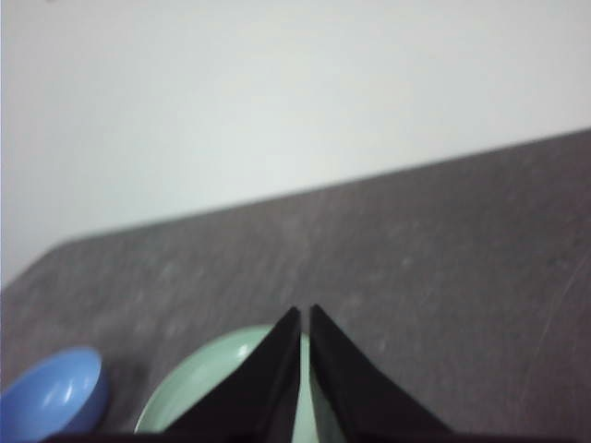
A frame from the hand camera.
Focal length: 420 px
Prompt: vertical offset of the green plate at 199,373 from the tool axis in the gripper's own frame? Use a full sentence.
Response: In the gripper's own frame, the vertical correction needed to align with the green plate at 199,373 is 252 mm down.

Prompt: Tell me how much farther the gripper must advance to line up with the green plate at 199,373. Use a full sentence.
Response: In the pointing direction, the distance still to close between the jaws and the green plate at 199,373 is 265 mm.

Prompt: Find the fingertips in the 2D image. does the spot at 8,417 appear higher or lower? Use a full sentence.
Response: The spot at 8,417 is lower in the 2D image.

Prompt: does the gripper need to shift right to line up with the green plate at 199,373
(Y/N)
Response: N

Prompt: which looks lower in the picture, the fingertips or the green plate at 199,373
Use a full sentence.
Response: The green plate at 199,373 is lower in the picture.

